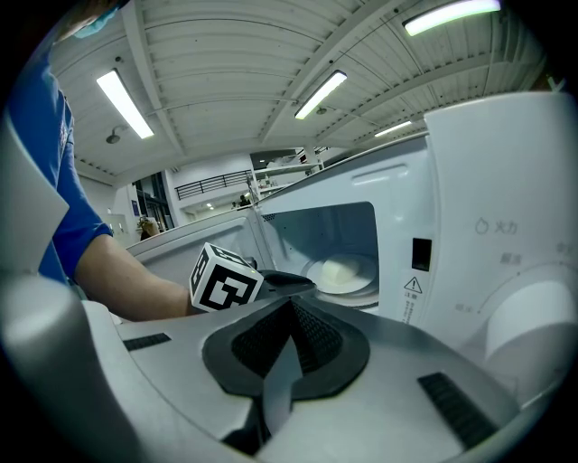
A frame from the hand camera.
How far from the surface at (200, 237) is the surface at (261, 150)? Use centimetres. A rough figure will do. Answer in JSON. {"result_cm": 413}
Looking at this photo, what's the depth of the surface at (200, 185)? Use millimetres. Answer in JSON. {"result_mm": 4409}
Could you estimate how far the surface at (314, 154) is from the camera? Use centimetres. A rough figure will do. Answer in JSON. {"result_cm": 402}
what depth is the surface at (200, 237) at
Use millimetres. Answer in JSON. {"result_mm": 270}
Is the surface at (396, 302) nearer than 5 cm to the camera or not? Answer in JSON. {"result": false}
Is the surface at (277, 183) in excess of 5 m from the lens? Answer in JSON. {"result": false}
